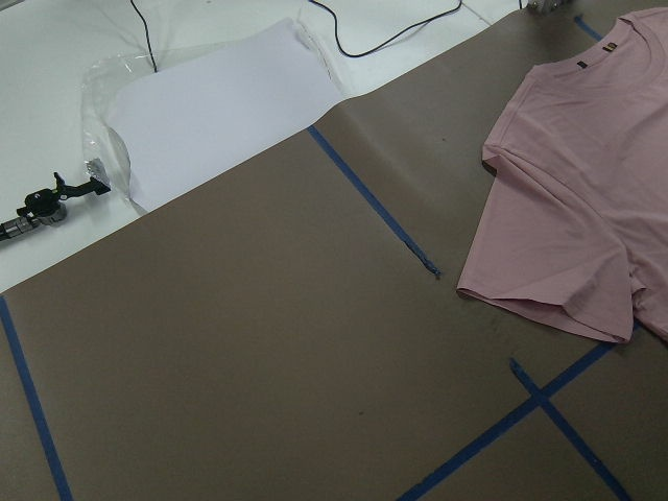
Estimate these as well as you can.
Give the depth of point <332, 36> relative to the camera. Its depth is about 83.7 cm.
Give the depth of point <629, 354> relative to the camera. Its depth is about 45.9 cm.
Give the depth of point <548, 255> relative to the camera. Its depth is about 51.1 cm.
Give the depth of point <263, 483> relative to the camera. Its depth is about 42.9 cm.
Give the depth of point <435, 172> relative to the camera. Its depth is about 56.7 cm.
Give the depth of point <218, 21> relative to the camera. Its depth is about 87.2 cm.
